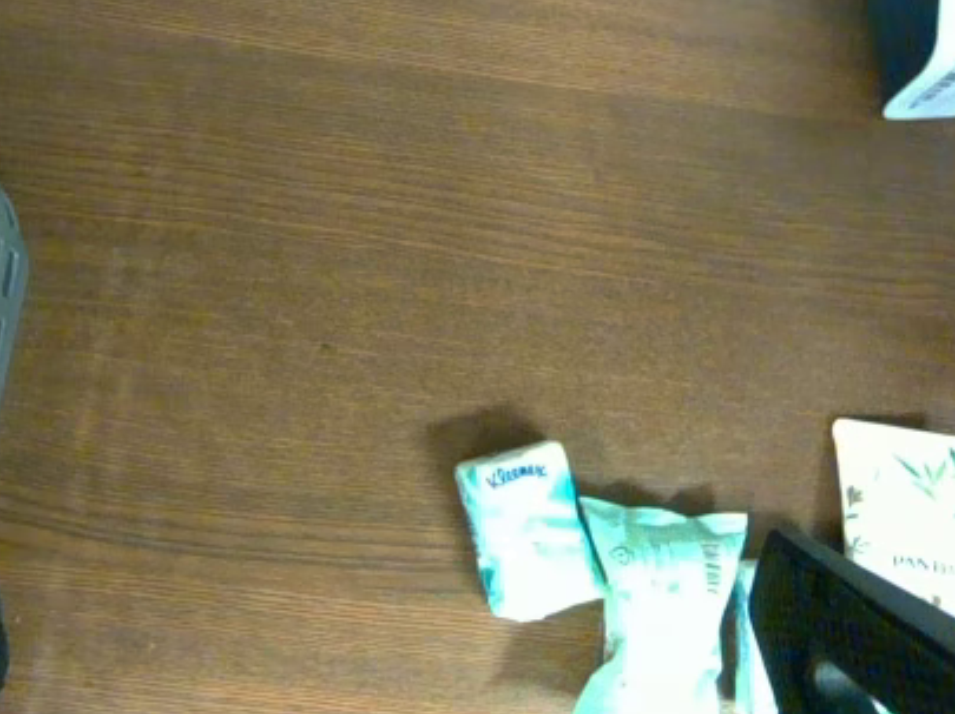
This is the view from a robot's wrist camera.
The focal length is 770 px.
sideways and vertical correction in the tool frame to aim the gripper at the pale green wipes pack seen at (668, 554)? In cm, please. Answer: right 13.3 cm, then down 18.5 cm
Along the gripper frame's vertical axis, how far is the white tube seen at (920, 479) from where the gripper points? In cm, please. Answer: down 17.5 cm
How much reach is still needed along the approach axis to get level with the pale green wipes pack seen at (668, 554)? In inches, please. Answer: 7.7 in
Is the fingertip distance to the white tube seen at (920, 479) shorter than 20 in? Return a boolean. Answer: true
